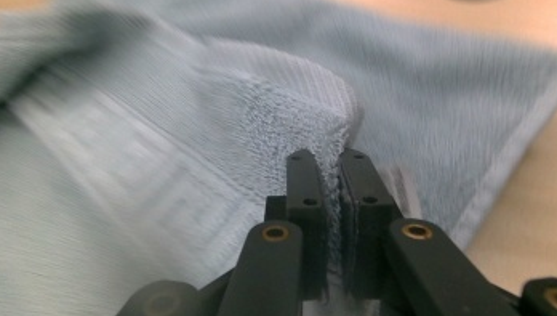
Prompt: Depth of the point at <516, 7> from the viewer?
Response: 18.1 cm

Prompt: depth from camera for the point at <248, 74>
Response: 14.3 cm

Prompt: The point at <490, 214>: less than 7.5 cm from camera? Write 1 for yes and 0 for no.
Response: 0

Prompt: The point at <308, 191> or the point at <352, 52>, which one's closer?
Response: the point at <308, 191>

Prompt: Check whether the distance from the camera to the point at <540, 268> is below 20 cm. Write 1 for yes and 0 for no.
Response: 1

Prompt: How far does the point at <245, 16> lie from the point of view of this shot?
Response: 19.7 cm

